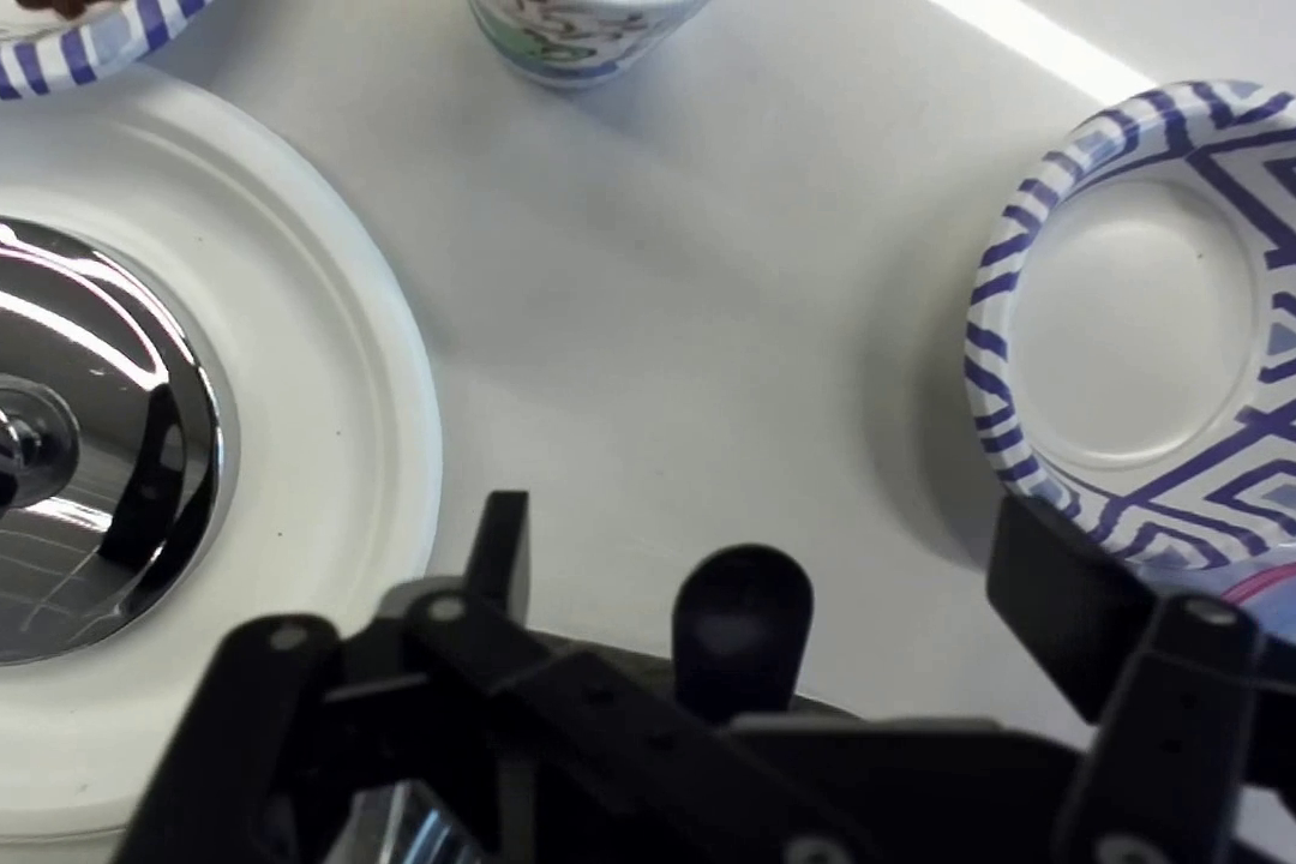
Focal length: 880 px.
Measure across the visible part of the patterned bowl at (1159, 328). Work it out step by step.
Actual size ≈ 14.5 cm
Edge pixels: (1159, 89), (1159, 567)
Size in the image = 567 - 89 = 478 px
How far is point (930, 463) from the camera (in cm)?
30.1
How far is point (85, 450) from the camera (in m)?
0.26
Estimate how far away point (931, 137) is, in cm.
28.6
